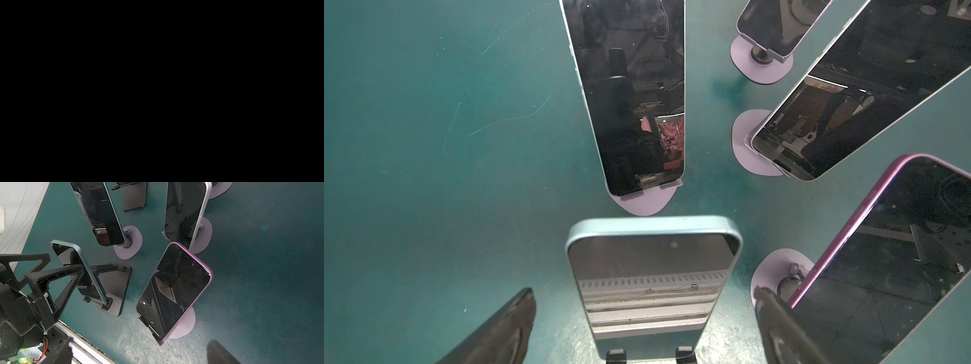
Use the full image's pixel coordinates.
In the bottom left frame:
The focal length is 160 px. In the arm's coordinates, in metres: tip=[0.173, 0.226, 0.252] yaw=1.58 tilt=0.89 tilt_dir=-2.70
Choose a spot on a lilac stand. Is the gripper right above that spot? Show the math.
Lilac stand: at (186, 326)
Where the gripper would land: (195, 325)
Offset right in the image ~ -0.016 m
Offset up in the image ~ -0.002 m
Image right, in the arm's axes = (cos(yaw), sin(yaw)) = (cos(1.58), sin(1.58)) = (-0.009, 1.000)
Image up, in the arm's axes = (-sin(yaw), cos(yaw)) = (-1.000, -0.009)
Move = offset right * image right + offset up * image up = -0.016 * (-0.009, 1.000) + (-0.002) * (-1.000, -0.009) = (0.002, -0.016) m
Target = tip + move = (0.173, 0.226) + (0.002, -0.016) = (0.175, 0.210) m
Distance to move = sqrt(0.002**2 + (-0.016)**2) = 0.016 m
Lined up (within 0.02 m)? 0.016 < 0.02, so yes
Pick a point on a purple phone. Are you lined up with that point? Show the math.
Purple phone: at (174, 290)
Where the gripper would land: (195, 325)
Offset right in the image ~ -0.007 m
Offset up in the image ~ 0.049 m
Image right, in the arm's axes = (cos(yaw), sin(yaw)) = (cos(1.58), sin(1.58)) = (-0.009, 1.000)
Image up, in the arm's axes = (-sin(yaw), cos(yaw)) = (-1.000, -0.009)
Move = offset right * image right + offset up * image up = -0.007 * (-0.009, 1.000) + 0.049 * (-1.000, -0.009) = (-0.049, -0.007) m
Target = tip + move = (0.173, 0.226) + (-0.049, -0.007) = (0.124, 0.219) m
Distance to move = sqrt((-0.049)**2 + (-0.007)**2) = 0.049 m
Lined up (within 0.02 m)? 0.049 >= 0.02, so no
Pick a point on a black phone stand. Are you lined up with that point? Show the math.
Black phone stand: at (116, 292)
Where the gripper would land: (195, 325)
Offset right in the image ~ -0.175 m
Offset up in the image ~ 0.068 m
Image right, in the arm's axes = (cos(yaw), sin(yaw)) = (cos(1.58), sin(1.58)) = (-0.009, 1.000)
Image up, in the arm's axes = (-sin(yaw), cos(yaw)) = (-1.000, -0.009)
Move = offset right * image right + offset up * image up = -0.175 * (-0.009, 1.000) + 0.068 * (-1.000, -0.009) = (-0.066, -0.176) m
Target = tip + move = (0.173, 0.226) + (-0.066, -0.176) = (0.107, 0.050) m
Distance to move = sqrt((-0.066)**2 + (-0.176)**2) = 0.188 m
Lined up (within 0.02 m)? 0.188 >= 0.02, so no
